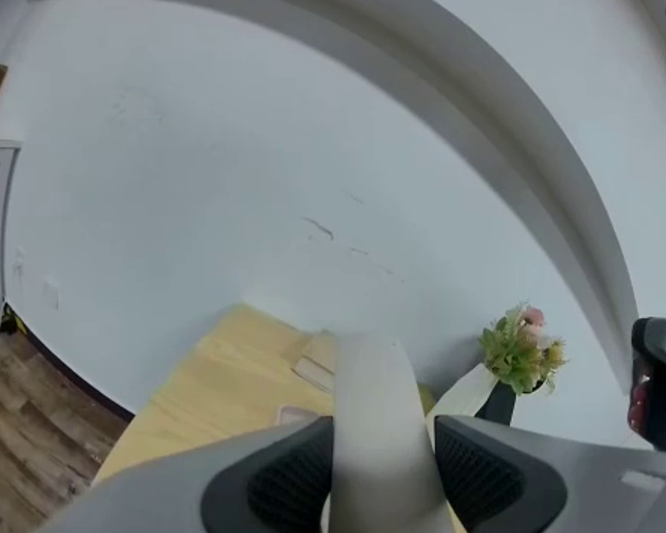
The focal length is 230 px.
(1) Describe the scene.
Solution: A gripper with black ridged pads reaches over a pale yellow surface set against a white wall with a few scuff marks. A bunch of pink, yellow and green flowers in a dark container stands to the right. Brown wood-look flooring shows at the lower left.
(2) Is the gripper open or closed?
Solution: Open, at least partly
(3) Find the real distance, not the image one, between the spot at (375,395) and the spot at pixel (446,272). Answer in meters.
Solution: Looks like 0.53 m.
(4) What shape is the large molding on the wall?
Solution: A curved arch
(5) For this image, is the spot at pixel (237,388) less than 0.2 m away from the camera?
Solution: No
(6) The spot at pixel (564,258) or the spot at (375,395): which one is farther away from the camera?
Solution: The spot at pixel (564,258), by depth.
